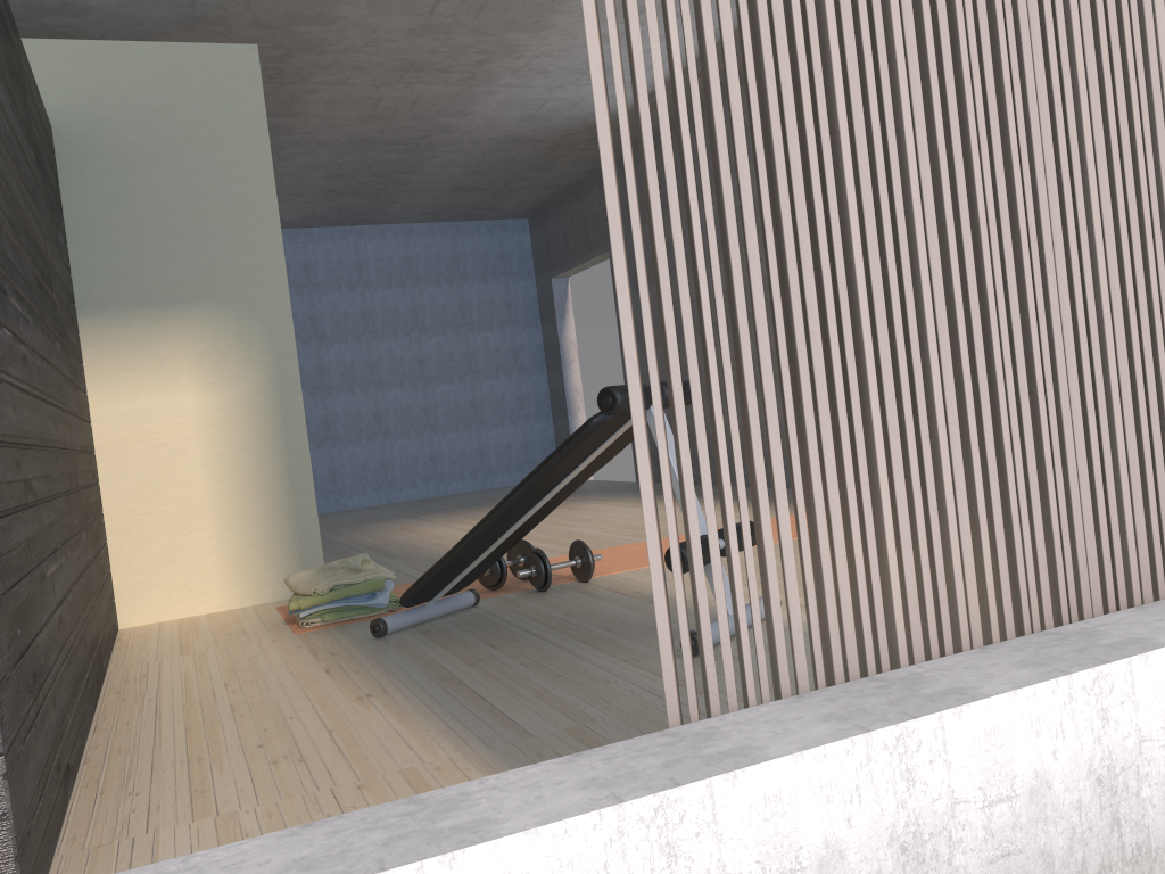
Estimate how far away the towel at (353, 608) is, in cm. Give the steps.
Endpoints: (297, 616), (398, 603)
Real size ≈ 40.6 cm
Apparent size = √((398 - 297)² + (616 - 603)²) = 102 px
Focal length ≈ 1010 px
Depth = focal length · real size / apparent size = 1010 · 40.6 / 102 = 402.0 cm
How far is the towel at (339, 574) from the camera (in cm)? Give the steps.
Endpoints: (287, 586), (384, 566)
Real size ≈ 38.8 cm
Apparent size = √((384 - 287)² + (586 - 566)²) = 99 px
Depth = focal length · real size / apparent size = 1010 · 38.8 / 99 = 395.8 cm
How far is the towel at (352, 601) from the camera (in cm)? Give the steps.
Endpoints: (298, 616), (393, 583)
Real size ≈ 39.9 cm
Apparent size = √((393 - 298)² + (616 - 583)²) = 101 px
Depth = focal length · real size / apparent size = 1010 · 39.9 / 101 = 399.0 cm
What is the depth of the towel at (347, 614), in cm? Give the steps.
Endpoints: (297, 621), (399, 604)
Real size ≈ 40.9 cm
Apparent size = √((399 - 297)² + (621 - 604)²) = 103 px
Depth = focal length · real size / apparent size = 1010 · 40.9 / 103 = 401.1 cm
